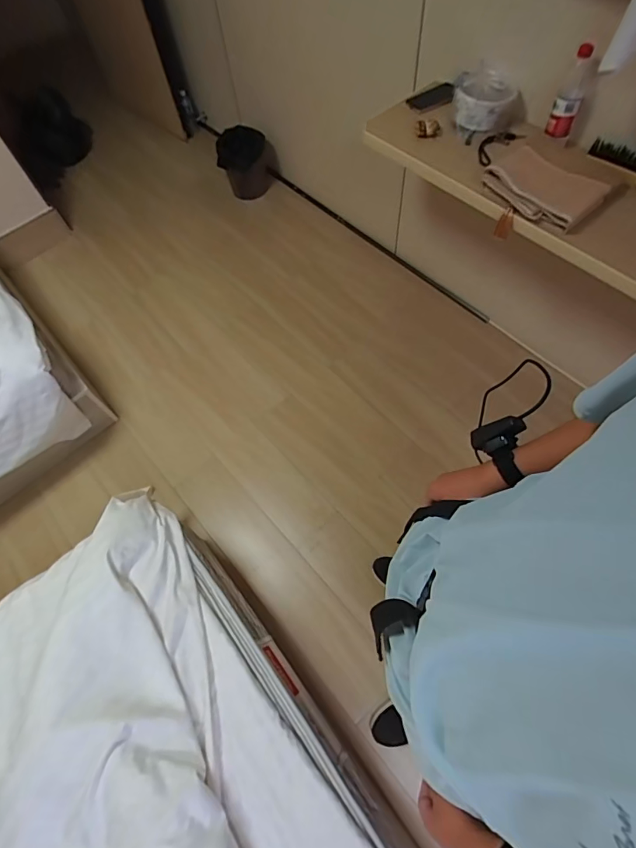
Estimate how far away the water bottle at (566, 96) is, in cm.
112.7
